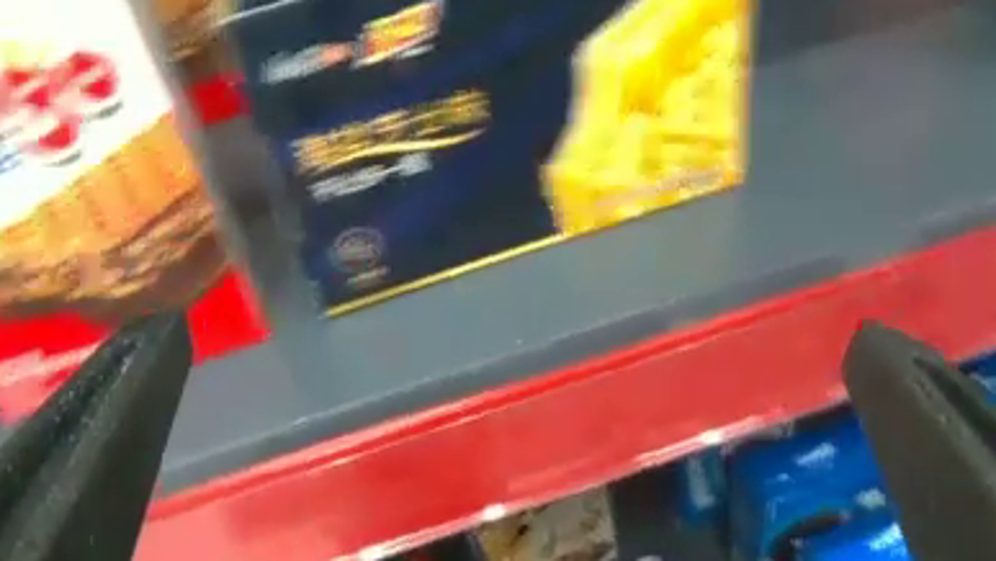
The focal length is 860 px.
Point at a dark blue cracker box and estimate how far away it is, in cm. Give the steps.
Position in the image: (492, 68)
Edges: (274, 154), (750, 2)
Apparent size = √((750 − 274)² + (154 − 2)²) = 500 px
Real size ≈ 15.7 cm
Distance from the camera = focal length × real size / apparent size = 860 × 15.7 / 500 = 27.0 cm
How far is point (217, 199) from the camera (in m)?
0.264
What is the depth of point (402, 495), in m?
0.277
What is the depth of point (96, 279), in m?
0.265
